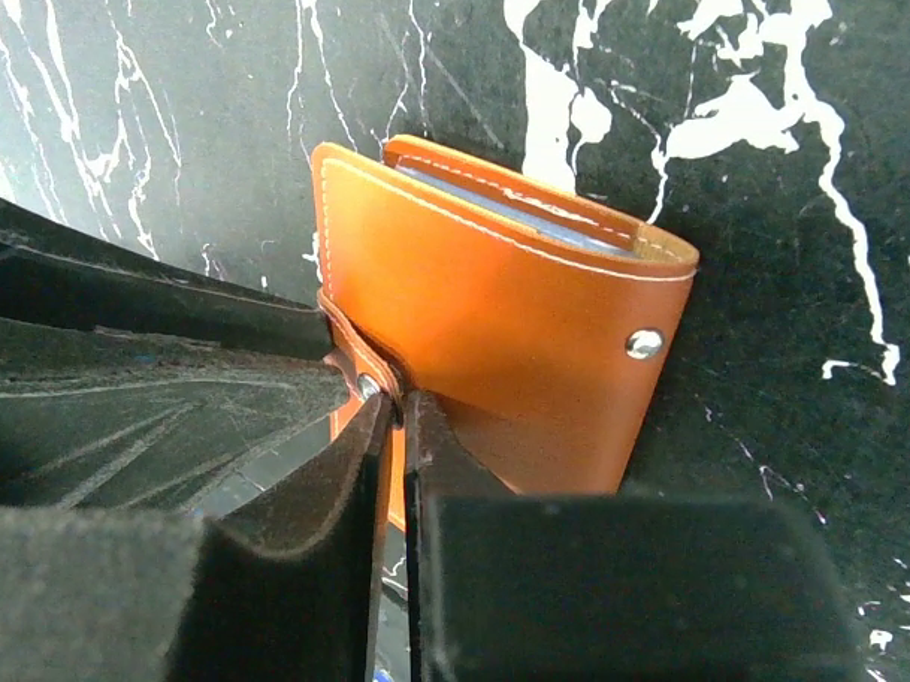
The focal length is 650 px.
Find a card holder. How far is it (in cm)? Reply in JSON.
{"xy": [499, 308], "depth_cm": 12.2}
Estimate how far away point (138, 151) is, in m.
0.219
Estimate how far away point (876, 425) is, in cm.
10.5
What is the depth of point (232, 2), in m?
0.157
